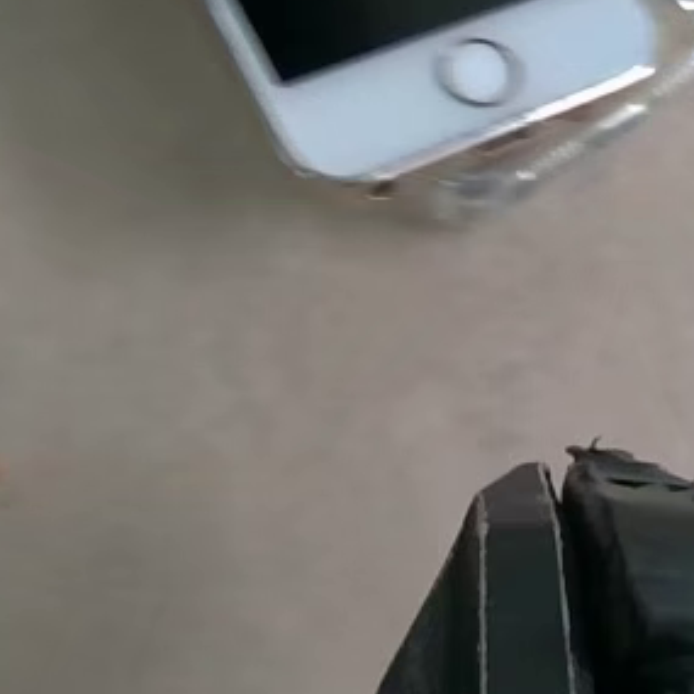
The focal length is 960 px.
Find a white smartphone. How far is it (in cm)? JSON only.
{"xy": [415, 1], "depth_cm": 13.1}
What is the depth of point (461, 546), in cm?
7.8
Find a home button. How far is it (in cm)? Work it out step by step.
Pixel: (480, 71)
Edge pixels: (439, 73), (517, 73)
Span in the image = 517 - 439 = 78 px
Physical span ≈ 1.1 cm
Distance from the camera = focal length × physical span / span in the image = 960 × 1.1 / 78 = 13.5 cm
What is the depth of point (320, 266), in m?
0.135
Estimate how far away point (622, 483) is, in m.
0.081
